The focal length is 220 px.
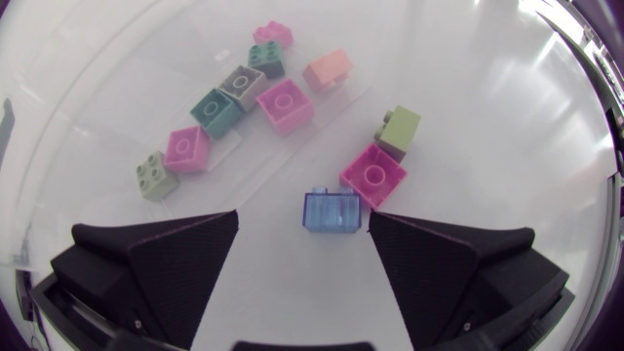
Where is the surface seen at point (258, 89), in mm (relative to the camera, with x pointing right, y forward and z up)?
(-36, 174, 58)

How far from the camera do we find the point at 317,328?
11.4cm

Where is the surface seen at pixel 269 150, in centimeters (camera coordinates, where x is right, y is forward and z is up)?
(-2.6, 17.0, 0.7)

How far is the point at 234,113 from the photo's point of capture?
172 millimetres

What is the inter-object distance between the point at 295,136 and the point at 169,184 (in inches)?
4.44

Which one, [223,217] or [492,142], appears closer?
[223,217]

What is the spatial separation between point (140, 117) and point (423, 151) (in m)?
0.306

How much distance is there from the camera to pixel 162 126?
0.669 ft

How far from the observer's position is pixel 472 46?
0.629ft

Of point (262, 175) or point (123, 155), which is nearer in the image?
point (262, 175)

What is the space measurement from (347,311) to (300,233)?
0.206ft

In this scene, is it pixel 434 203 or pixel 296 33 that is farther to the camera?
pixel 296 33

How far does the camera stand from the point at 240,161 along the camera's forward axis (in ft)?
0.559

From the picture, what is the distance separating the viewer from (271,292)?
128mm

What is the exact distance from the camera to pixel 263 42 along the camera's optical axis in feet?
0.665

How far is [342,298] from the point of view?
120mm

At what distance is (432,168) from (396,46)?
0.140 metres
